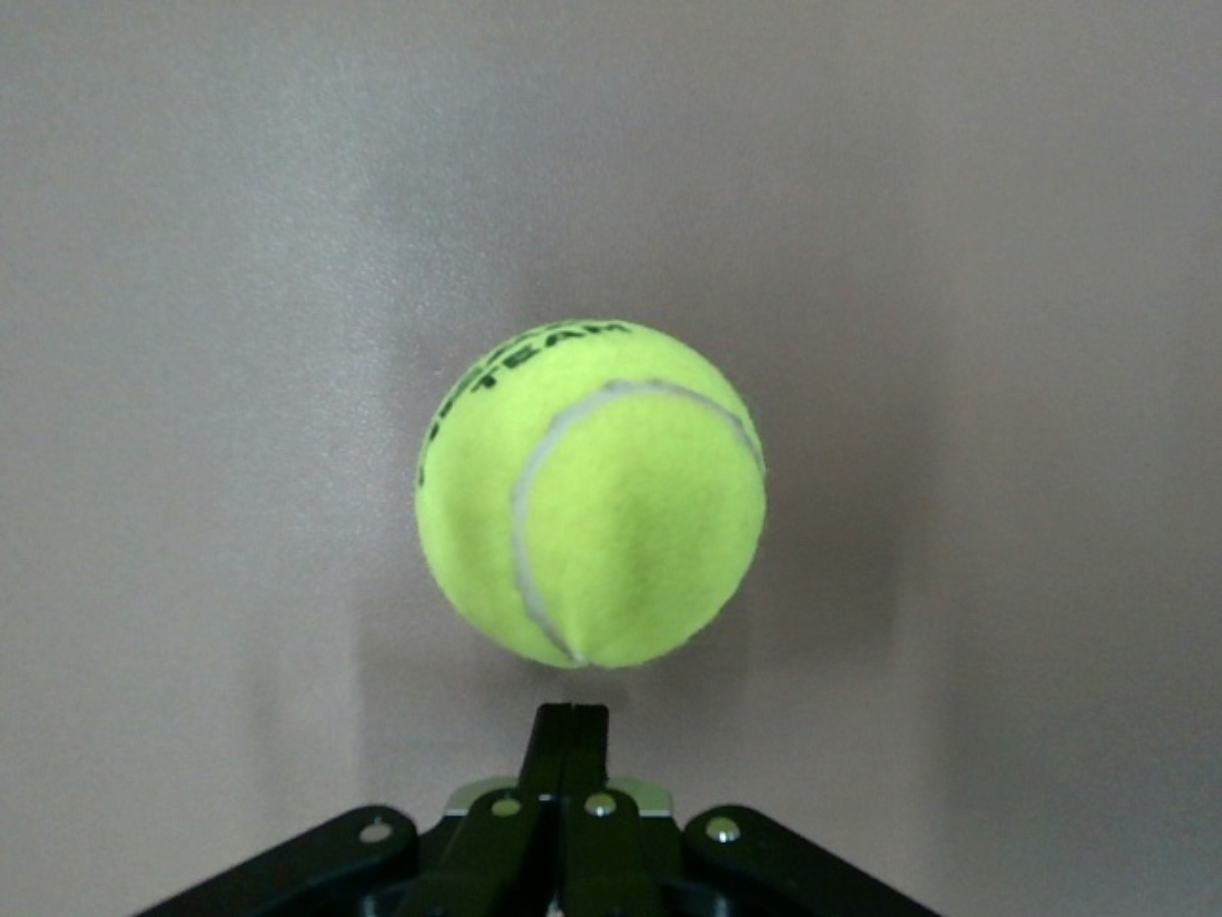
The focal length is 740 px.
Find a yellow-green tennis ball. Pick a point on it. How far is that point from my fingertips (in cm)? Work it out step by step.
Where the fingertips would meet: pixel (570, 746), depth ≈ 16.4 cm
Yellow-green tennis ball: pixel (592, 472), depth ≈ 11.3 cm
Forward = object depth − fingertip depth = 11.3 − 16.4 = -5.1 cm
Right of the fingertips ≈ 0.7 cm
Down from the fingertips ≈ -6.1 cm
Distance = √(forward² + right² + down²) = √((-5.1)² + 0.7² + (-6.1)²) = 8.0 cm
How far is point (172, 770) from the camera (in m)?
0.164
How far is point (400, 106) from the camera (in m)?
0.153
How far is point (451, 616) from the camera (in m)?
0.167
